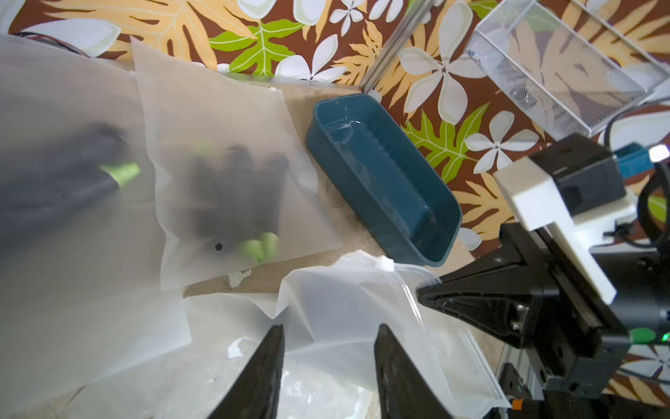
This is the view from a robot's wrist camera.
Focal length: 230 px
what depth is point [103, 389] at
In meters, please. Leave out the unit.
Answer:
0.193
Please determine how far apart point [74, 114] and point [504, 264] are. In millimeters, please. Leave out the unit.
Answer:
426
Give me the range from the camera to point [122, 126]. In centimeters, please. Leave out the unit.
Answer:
26.8
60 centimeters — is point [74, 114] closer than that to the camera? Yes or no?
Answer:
yes
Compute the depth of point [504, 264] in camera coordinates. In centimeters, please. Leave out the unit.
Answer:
17.6
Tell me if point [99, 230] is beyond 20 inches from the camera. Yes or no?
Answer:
no
